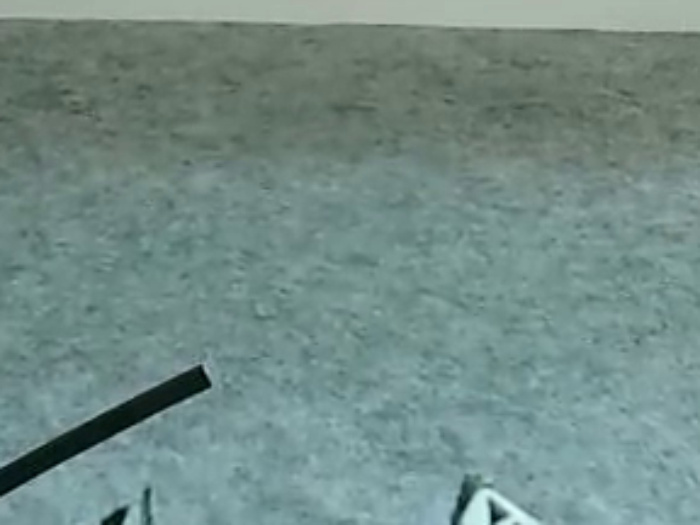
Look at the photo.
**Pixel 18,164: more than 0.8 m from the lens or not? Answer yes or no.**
no

